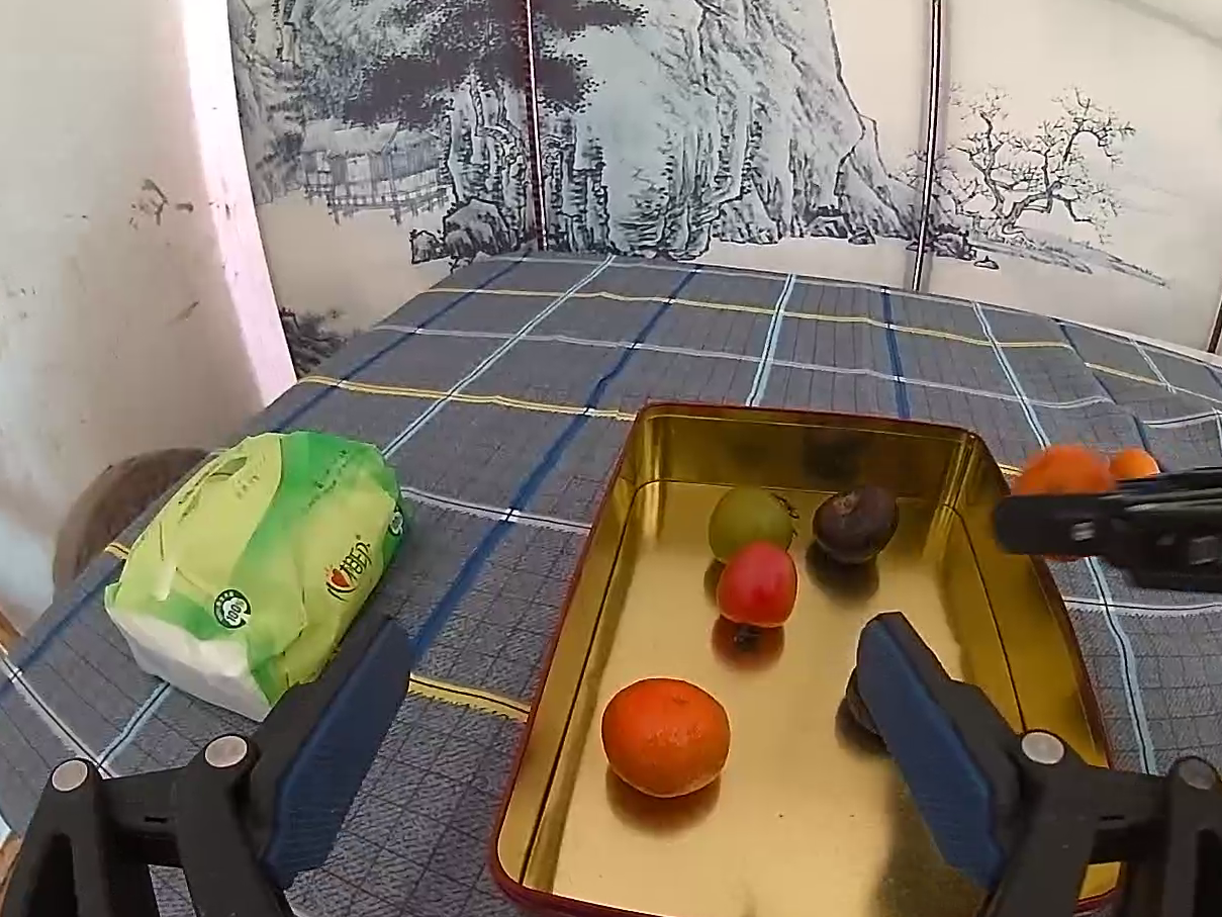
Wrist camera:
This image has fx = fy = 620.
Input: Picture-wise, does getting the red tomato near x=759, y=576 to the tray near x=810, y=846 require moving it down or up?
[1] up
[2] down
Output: 2
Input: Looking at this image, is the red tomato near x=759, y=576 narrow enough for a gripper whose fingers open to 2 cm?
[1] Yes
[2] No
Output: 2
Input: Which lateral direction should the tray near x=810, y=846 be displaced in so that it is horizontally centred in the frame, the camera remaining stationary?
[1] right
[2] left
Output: 2
